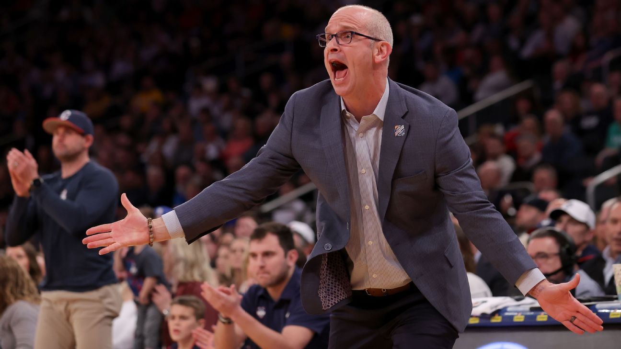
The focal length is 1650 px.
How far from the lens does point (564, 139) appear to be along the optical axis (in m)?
19.0

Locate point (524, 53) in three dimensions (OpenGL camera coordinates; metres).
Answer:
(2.94, 1.66, -22.59)

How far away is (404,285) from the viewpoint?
6.45 m

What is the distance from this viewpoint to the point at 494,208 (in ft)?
20.3

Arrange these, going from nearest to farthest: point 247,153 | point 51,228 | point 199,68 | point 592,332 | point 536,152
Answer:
point 592,332 → point 51,228 → point 536,152 → point 247,153 → point 199,68

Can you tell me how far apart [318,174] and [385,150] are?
32cm

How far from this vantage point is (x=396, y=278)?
21.0ft

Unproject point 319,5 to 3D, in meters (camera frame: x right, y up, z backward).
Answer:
(0.15, 2.90, -28.34)

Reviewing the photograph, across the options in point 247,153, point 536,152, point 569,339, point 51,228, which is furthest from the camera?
point 247,153

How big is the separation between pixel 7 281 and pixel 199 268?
245 cm

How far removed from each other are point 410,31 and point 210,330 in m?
13.3

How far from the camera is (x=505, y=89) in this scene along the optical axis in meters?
22.0

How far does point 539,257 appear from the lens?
10633 millimetres

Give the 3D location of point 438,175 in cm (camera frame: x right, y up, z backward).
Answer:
(48, 0, -625)

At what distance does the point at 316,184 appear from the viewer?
6594 millimetres

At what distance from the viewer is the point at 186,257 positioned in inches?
555

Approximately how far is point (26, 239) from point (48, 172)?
53.3 ft

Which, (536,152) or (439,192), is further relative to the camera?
(536,152)

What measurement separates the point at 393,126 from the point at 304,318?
3.67 meters

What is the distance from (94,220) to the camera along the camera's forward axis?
10.1 m

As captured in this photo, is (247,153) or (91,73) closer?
(247,153)

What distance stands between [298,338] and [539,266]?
1.81 meters

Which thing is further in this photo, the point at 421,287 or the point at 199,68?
the point at 199,68
